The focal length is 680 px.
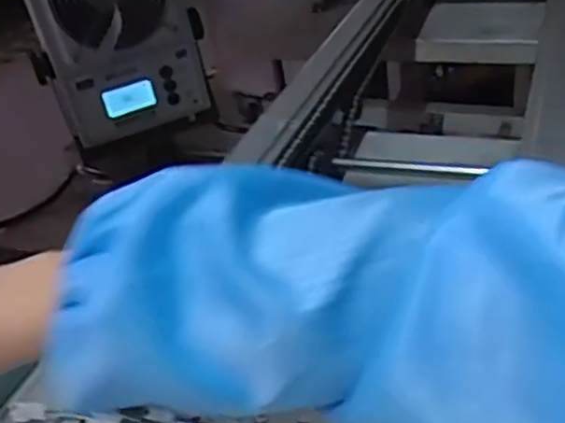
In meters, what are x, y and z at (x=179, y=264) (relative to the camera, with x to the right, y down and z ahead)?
(-0.043, 0.022, 0.291)

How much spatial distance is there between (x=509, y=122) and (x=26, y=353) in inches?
38.09

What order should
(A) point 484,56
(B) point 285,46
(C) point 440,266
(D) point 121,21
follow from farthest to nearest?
(B) point 285,46 → (A) point 484,56 → (D) point 121,21 → (C) point 440,266

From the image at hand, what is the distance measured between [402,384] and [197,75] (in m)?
0.524

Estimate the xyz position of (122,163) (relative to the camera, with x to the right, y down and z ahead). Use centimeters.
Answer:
(-17.3, -5.2, 75.8)

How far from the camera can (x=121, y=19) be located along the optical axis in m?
0.656

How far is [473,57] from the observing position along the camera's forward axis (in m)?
0.996

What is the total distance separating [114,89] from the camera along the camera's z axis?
0.731 metres

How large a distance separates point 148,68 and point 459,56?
0.492 metres

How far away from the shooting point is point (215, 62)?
2050 millimetres

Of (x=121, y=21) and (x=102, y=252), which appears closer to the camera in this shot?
(x=102, y=252)

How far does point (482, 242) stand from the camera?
0.274 metres

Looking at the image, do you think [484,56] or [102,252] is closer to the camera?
[102,252]

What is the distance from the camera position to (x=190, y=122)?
0.793 meters

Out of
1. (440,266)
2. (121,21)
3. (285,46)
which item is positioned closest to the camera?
(440,266)

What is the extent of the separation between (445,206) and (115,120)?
518 millimetres

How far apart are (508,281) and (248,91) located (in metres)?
1.754

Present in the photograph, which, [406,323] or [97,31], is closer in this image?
[406,323]

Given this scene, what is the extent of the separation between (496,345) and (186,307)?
0.130 meters

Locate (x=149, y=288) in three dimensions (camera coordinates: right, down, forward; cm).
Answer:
(-5.4, 3.2, 28.8)

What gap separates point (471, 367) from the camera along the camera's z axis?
287mm

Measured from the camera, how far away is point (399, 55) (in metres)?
1.026

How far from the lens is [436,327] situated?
0.287 m
